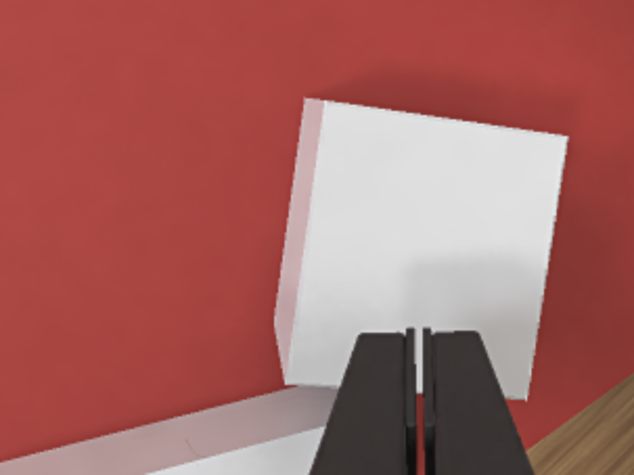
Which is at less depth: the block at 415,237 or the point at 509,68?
the block at 415,237
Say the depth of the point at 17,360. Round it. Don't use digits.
eighteen centimetres
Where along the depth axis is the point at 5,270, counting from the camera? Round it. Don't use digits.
eighteen centimetres
